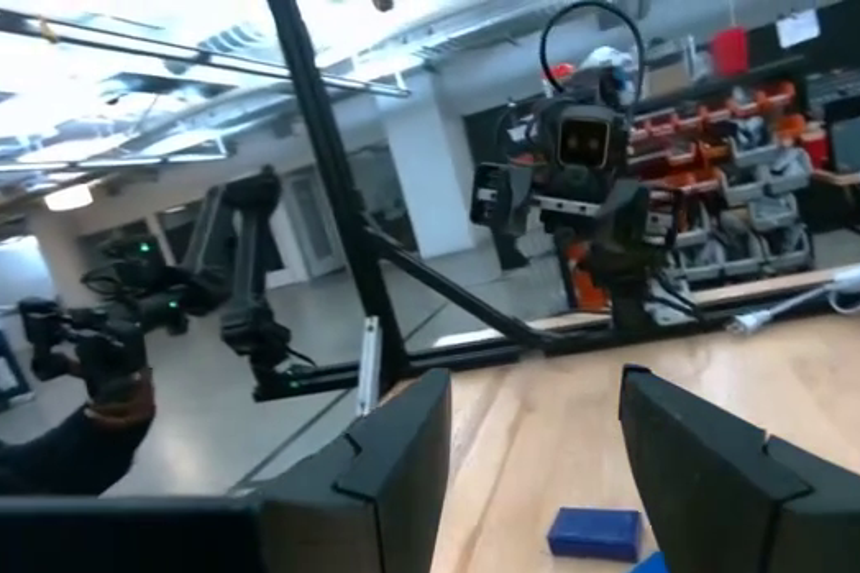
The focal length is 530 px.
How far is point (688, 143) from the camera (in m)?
2.132
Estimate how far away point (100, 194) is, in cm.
510.0
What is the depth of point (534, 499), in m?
0.446
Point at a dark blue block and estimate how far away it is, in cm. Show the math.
Position in the image: (591, 532)
Edges: (550, 529), (639, 537)
Size in pixels = √((639 - 550)² + (537 - 529)²) = 89 px
Physical size ≈ 6.1 cm
Distance from the camera = focal length × physical size / size in pixels = 530 × 6.1 / 89 = 36.3 cm
